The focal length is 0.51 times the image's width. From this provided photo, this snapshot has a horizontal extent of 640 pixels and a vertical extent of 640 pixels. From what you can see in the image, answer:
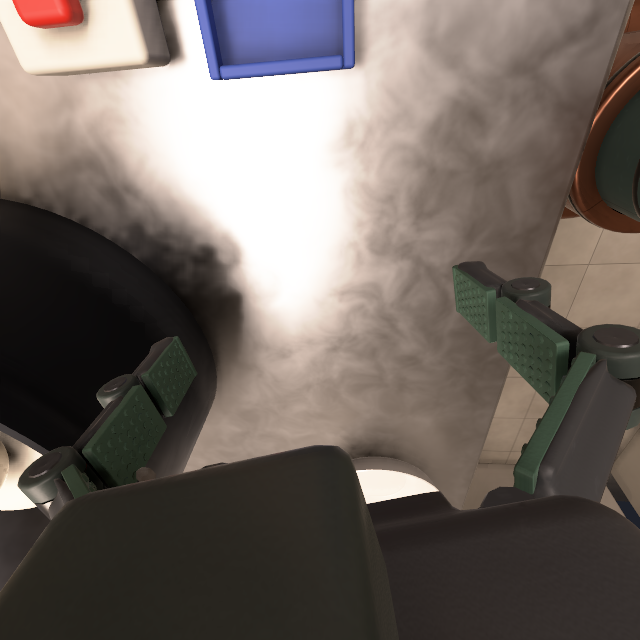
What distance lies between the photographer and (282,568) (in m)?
0.024

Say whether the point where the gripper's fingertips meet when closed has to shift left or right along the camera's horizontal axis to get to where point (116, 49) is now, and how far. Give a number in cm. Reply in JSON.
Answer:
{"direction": "left", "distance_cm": 16.9}

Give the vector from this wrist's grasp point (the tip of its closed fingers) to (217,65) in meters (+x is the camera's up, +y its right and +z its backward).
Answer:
(0.226, -0.088, -0.128)

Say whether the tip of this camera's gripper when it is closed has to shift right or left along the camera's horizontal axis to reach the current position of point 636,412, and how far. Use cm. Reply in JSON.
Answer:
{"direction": "right", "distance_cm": 8.6}

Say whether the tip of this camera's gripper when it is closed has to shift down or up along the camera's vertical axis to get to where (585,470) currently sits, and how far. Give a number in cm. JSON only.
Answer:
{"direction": "down", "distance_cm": 2.9}

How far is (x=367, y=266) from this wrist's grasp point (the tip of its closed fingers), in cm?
28.6

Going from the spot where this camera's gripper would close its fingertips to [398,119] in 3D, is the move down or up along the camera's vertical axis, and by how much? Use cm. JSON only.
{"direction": "up", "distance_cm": 20.5}

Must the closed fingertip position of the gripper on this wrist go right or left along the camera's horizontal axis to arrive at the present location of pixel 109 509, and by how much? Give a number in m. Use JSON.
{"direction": "left", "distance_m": 0.018}

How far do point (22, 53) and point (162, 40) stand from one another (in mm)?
116

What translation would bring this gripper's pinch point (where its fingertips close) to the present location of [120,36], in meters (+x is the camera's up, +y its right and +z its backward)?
(0.235, -0.162, -0.108)

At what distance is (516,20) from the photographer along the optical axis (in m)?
0.296

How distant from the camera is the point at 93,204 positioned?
1.391 feet

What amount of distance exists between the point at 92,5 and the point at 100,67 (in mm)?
41

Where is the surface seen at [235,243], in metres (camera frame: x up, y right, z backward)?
(0.099, -0.109, -0.439)

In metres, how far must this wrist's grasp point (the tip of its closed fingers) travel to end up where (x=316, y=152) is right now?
0.269

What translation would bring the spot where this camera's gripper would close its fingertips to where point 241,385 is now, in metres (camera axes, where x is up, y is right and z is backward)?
(-0.112, -0.134, -0.420)

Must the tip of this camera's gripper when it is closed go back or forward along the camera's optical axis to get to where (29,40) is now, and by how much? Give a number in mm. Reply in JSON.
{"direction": "forward", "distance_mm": 115}

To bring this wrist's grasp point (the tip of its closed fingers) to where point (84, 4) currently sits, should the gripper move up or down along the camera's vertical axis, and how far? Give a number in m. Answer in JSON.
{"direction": "up", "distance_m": 0.252}

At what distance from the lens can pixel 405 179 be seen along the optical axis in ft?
1.239

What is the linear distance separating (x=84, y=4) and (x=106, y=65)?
0.128ft
